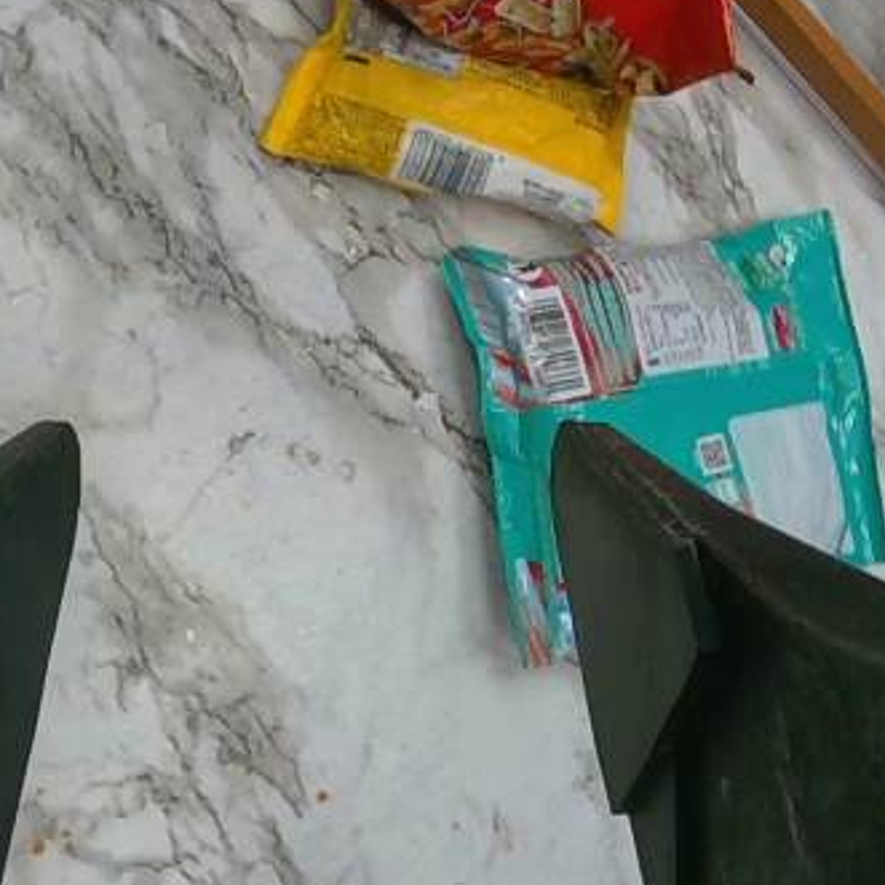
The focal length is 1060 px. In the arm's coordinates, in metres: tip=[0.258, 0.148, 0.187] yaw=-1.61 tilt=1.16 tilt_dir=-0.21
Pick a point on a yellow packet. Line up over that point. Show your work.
Yellow packet: pixel (386, 102)
Spot straight below the gripper: (108, 510)
Gap right in the picture ≈ 0.078 m
Gap up in the picture ≈ 0.128 m
Picture right, in the arm's axes = (cos(yaw), sin(yaw)) = (cos(-1.61), sin(-1.61)) = (-0.039, -0.999)
Picture up, in the arm's axes = (-sin(yaw), cos(yaw)) = (0.999, -0.039)
Move = gap right × picture right + gap up × picture up = 0.078 × (-0.039, -0.999) + 0.128 × (0.999, -0.039) = (0.125, -0.083) m
Target = tip + move = (0.258, 0.148) + (0.125, -0.083) = (0.383, 0.065) m
Distance to move = √(0.125² + (-0.083)²) = 0.150 m
Lined up to begin with (within 0.02 m)? 0.150 ≥ 0.02, so no
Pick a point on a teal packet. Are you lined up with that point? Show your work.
Teal packet: pixel (712, 346)
Spot straight below the gripper: (108, 510)
Gap right in the picture ≈ 0.194 m
Gap up in the picture ≈ 0.055 m
Picture right, in the arm's axes = (cos(yaw), sin(yaw)) = (cos(-1.61), sin(-1.61)) = (-0.039, -0.999)
Picture up, in the arm's axes = (-sin(yaw), cos(yaw)) = (0.999, -0.039)
Move = gap right × picture right + gap up × picture up = 0.194 × (-0.039, -0.999) + 0.055 × (0.999, -0.039) = (0.047, -0.196) m
Target = tip + move = (0.258, 0.148) + (0.047, -0.196) = (0.305, -0.048) m
Distance to move = √(0.047² + (-0.196)²) = 0.202 m
Lined up (within 0.02 m)? 0.202 ≥ 0.02, so no
